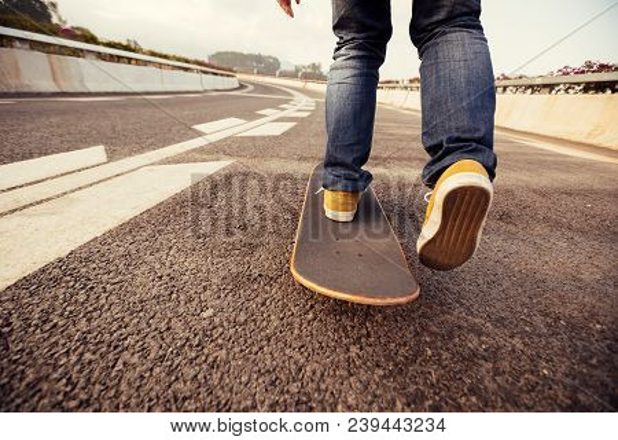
What's the minimum gripper opening that fits around the skateboard? -> 175 mm
